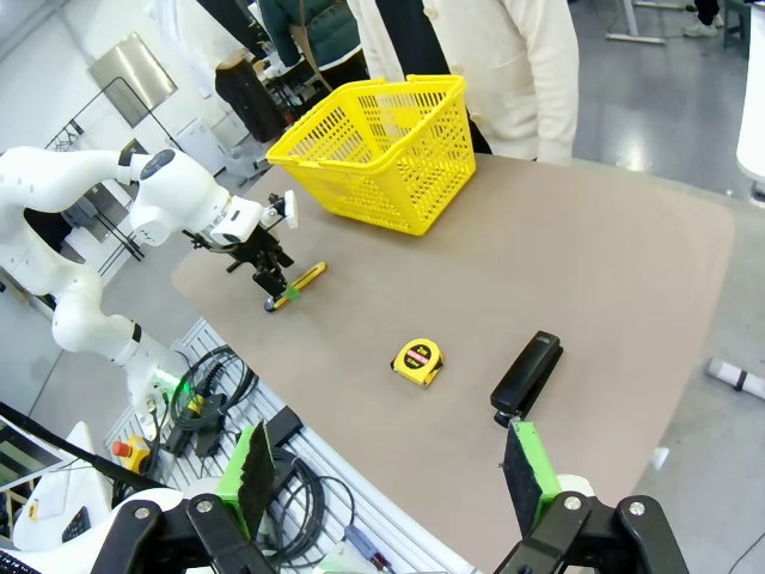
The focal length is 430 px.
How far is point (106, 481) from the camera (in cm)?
89.4
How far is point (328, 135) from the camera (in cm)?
87.6
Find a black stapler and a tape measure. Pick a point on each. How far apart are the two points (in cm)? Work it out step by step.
Black stapler: pixel (514, 397), depth ≈ 44.9 cm
Tape measure: pixel (418, 361), depth ≈ 56.6 cm
Difference in the image plane ≈ 9.9 cm
Depth difference = 56.6 − 44.9 = 11.7 cm
Straight-line distance = √(difference in the image plane² + depth difference²) = √(9.9² + 11.7²) = 15.3 cm
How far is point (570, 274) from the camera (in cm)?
56.2
